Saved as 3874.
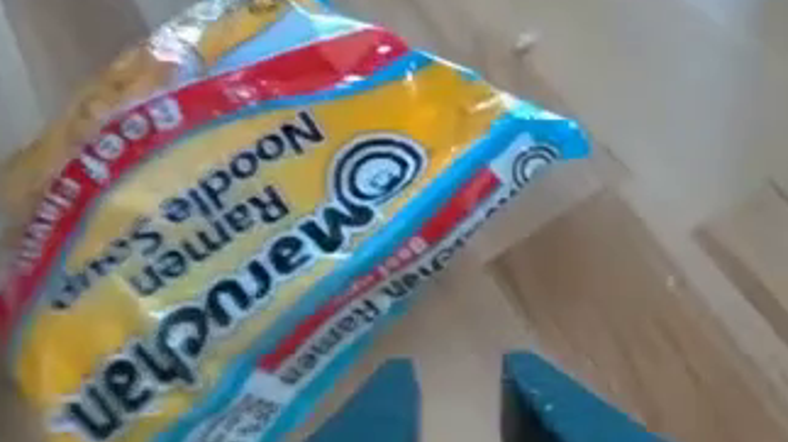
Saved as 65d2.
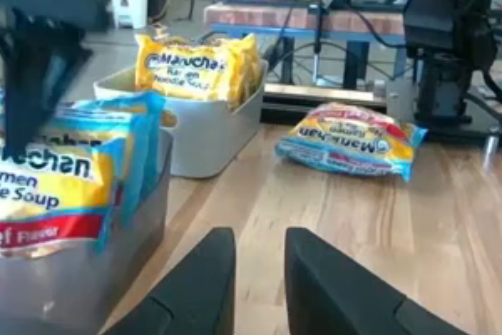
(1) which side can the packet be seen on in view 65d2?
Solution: Right.
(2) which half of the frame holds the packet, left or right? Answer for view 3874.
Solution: Left.
